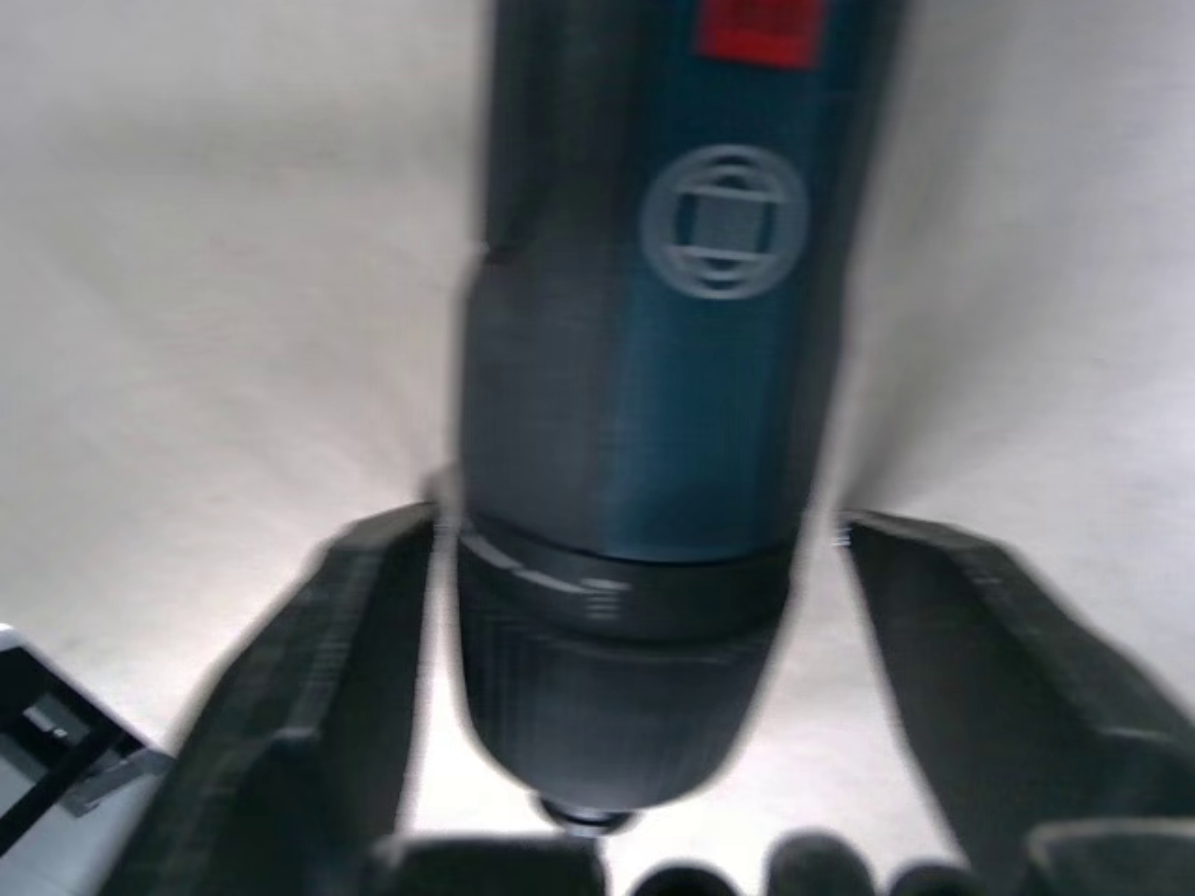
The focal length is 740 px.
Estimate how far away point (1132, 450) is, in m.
0.093
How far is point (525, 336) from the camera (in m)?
0.072
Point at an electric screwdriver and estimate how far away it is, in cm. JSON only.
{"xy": [678, 159], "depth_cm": 6.2}
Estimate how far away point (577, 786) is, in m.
0.091
